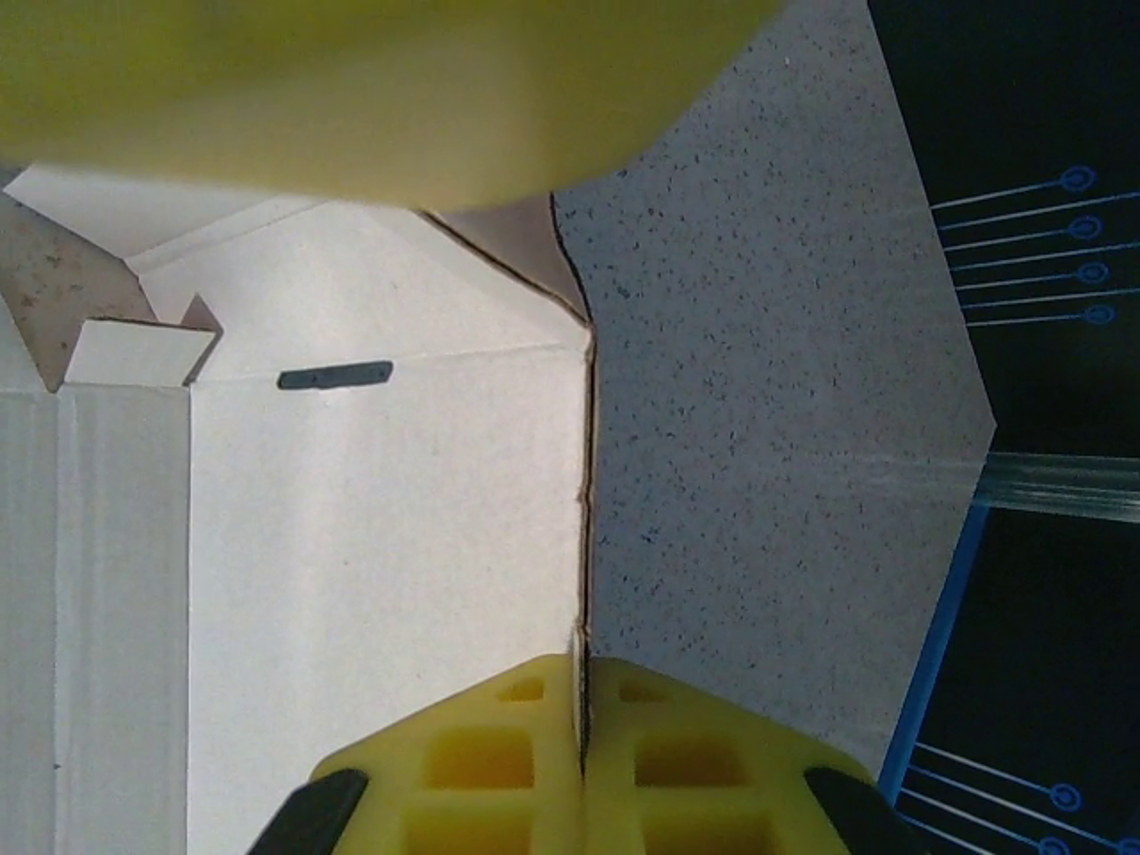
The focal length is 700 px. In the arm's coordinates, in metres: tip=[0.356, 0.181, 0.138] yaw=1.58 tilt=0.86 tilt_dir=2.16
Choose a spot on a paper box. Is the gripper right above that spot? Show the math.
Paper box: at (294, 497)
Spot straight below the gripper: (273, 566)
Error right in the image ~ 0.004 m
Error up in the image ~ 0.017 m
Image right, in the arm's axes = (cos(yaw), sin(yaw)) = (cos(1.58), sin(1.58)) = (-0.009, 1.000)
Image up, in the arm's axes = (-sin(yaw), cos(yaw)) = (-1.000, -0.009)
Move = error right * image right + error up * image up = 0.004 * (-0.009, 1.000) + 0.017 * (-1.000, -0.009) = (-0.017, 0.004) m
Target = tip + move = (0.356, 0.181) + (-0.017, 0.004) = (0.339, 0.185) m
Distance to move = sqrt((-0.017)**2 + 0.004**2) = 0.017 m
Lined up (within 0.02 m)? 0.017 < 0.02, so yes
